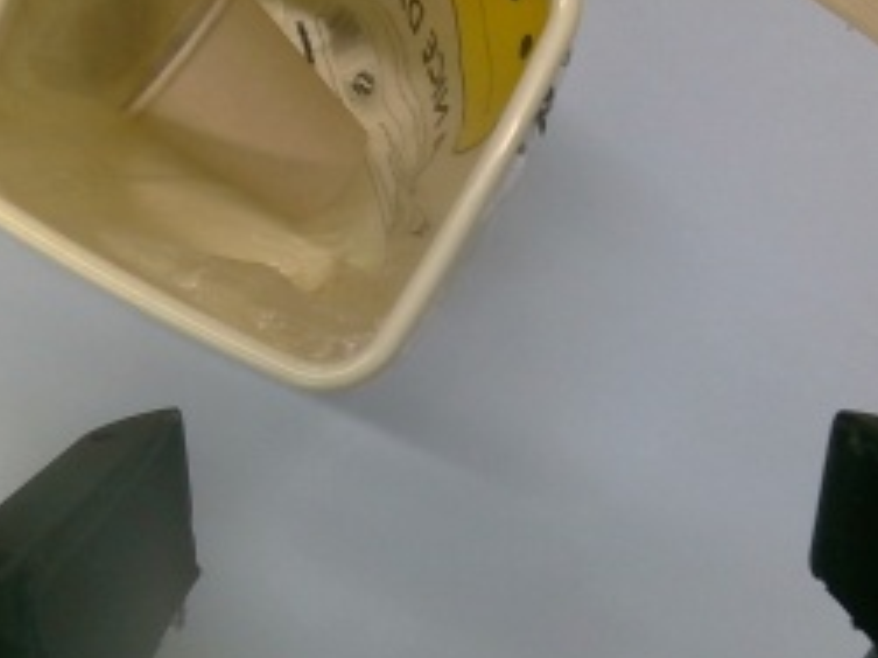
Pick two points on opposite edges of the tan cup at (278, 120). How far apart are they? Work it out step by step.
True size ≈ 9.0 cm
Edge pixels: (176, 40), (352, 178)
Size in pixels = sqrt((352 - 176)^2 + (178 - 40)^2) = 224 px
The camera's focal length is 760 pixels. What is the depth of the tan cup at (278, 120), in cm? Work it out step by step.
Depth = focal length * true size / size in pixels = 760 * 9.0 / 224 = 30.5 cm
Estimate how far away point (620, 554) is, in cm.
40.6
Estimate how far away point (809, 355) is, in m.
0.40
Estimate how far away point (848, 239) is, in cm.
38.7
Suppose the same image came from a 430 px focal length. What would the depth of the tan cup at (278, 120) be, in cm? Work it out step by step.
Depth = focal length * true size / size in pixels = 430 * 9.0 / 224 = 17.3 cm
